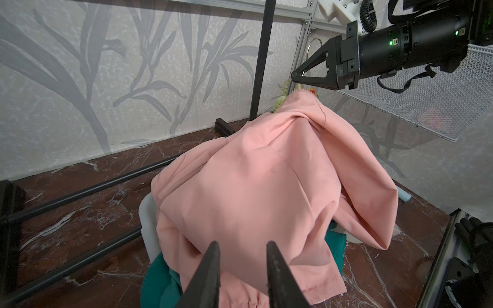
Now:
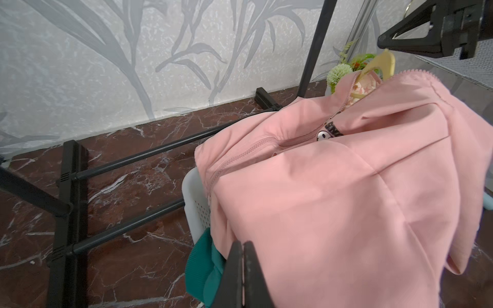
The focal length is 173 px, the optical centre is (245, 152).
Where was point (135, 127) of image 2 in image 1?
[87, 162]
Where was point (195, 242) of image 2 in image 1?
[152, 262]
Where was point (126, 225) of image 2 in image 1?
[71, 265]
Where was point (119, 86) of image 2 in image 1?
[70, 121]
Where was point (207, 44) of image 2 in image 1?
[166, 81]
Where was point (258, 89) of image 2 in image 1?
[217, 120]
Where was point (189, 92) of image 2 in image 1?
[149, 125]
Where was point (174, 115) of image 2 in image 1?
[133, 147]
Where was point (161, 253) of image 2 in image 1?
[114, 291]
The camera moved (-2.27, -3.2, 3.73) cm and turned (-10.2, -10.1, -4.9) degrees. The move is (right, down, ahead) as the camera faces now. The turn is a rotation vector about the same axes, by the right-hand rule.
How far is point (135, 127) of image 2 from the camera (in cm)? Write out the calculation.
In image 1: (87, 162)
Lens distortion: small
With the camera's turn undone = (87, 162) rotated by (10.2, 10.1, 4.9) degrees = (135, 121)
Shift in y = 121 - 127 = -6 px, too small to triangulate
Depth ≈ 52.3 cm
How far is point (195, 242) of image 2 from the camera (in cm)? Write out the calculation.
In image 1: (152, 262)
Lens distortion: small, but non-square pixels can throw off triangulation
Depth ≈ 24.8 cm
